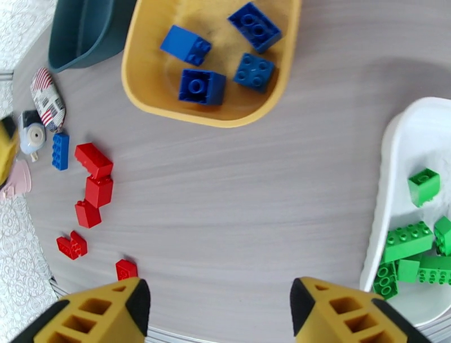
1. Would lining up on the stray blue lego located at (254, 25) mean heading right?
yep
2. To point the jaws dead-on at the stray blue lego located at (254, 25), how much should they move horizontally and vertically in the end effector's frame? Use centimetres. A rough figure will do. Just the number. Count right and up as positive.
3, 12
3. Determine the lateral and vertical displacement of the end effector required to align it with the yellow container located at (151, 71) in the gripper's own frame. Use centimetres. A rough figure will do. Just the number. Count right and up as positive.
-8, 8
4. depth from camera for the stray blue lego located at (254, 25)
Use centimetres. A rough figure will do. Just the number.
19
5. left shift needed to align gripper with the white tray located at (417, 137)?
nope
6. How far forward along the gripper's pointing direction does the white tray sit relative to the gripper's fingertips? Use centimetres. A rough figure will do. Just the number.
12
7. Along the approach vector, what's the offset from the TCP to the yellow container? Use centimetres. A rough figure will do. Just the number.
21
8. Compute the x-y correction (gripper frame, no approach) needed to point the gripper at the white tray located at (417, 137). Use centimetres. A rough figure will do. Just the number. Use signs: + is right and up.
20, 4
